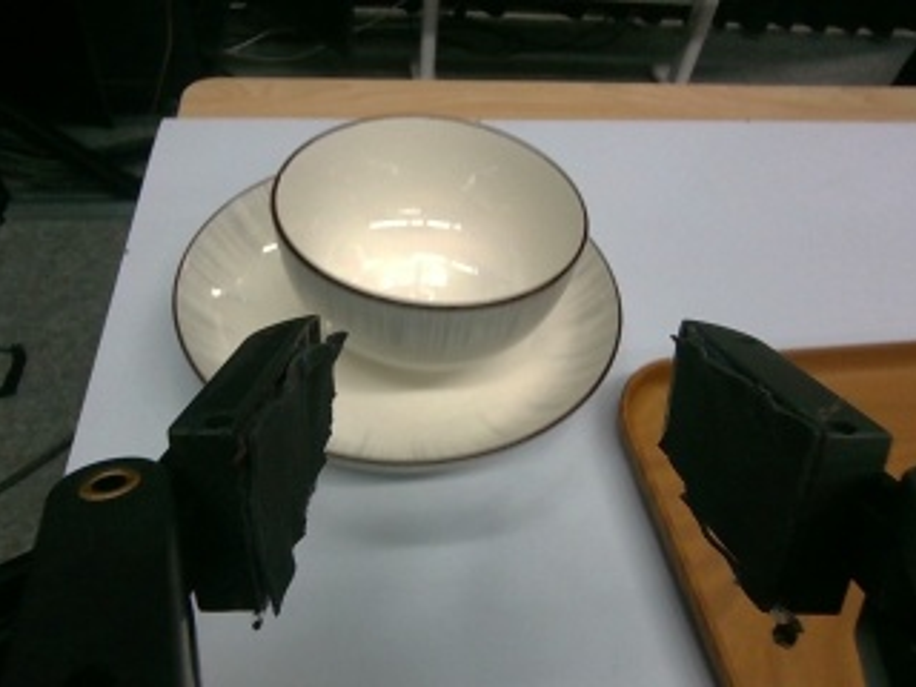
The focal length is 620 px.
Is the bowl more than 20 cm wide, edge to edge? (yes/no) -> No.
